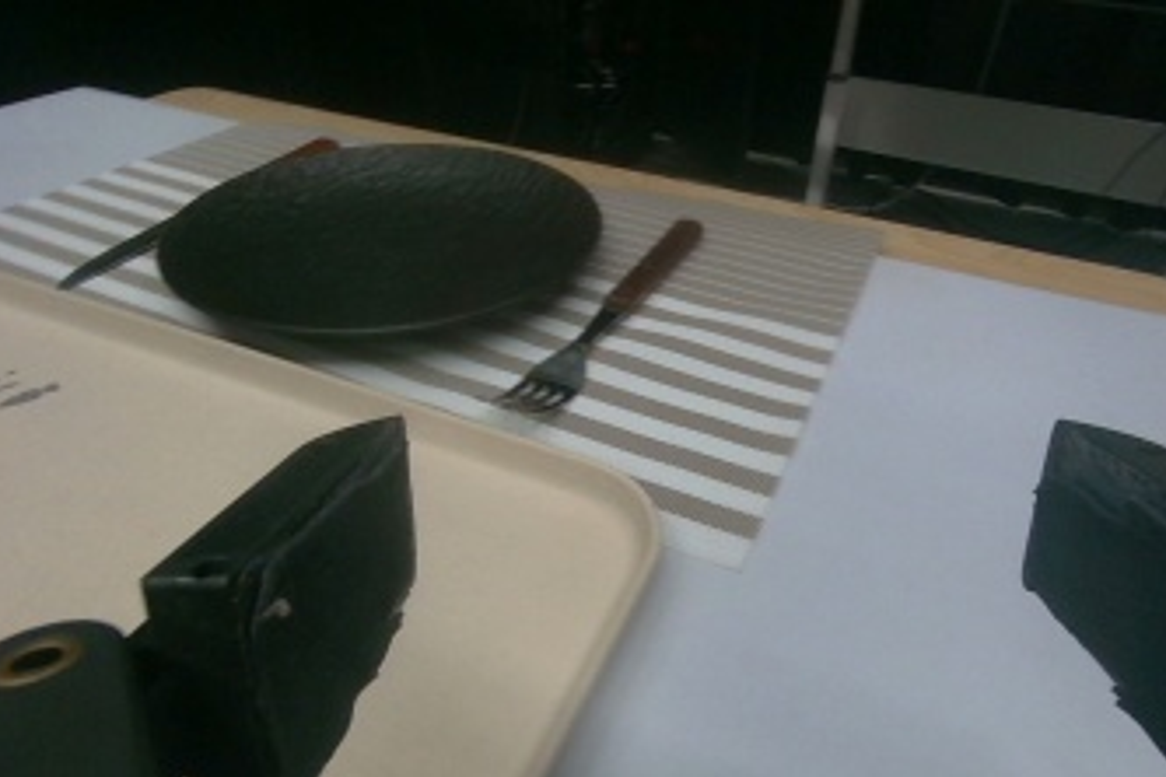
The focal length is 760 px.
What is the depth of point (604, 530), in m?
0.250
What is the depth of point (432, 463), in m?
0.270
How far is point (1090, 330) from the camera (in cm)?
36.8
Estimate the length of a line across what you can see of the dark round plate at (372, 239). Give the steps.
Real size ≈ 20.1 cm
Opposite edges: (158, 253), (595, 228)
Size in pixels = √((595 - 158)² + (253 - 228)²) = 438 px
